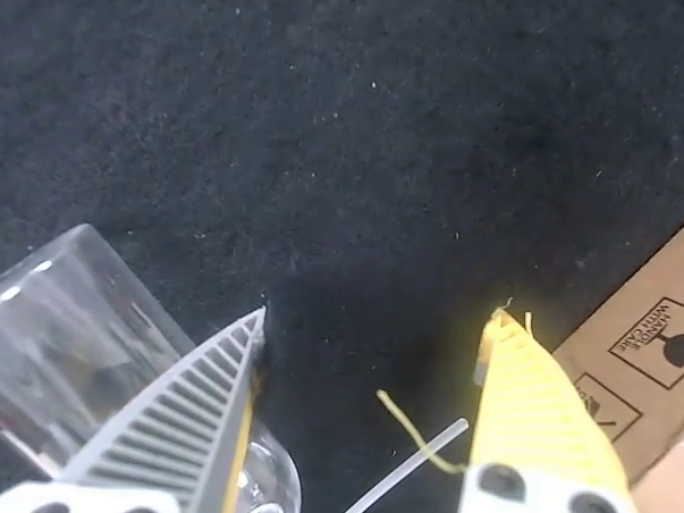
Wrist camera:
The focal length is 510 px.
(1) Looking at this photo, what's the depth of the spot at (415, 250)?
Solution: Roughly 14.7cm from the viewpoint.
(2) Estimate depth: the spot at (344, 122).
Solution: That's 13.5cm.
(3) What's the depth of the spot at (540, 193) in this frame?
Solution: Roughly 15.0cm.
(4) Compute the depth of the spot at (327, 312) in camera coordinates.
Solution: The camera is 14.7cm from the spot at (327, 312).
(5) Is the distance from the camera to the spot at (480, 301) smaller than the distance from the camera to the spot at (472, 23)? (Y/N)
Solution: N
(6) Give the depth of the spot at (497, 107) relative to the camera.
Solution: Roughly 14.1cm.
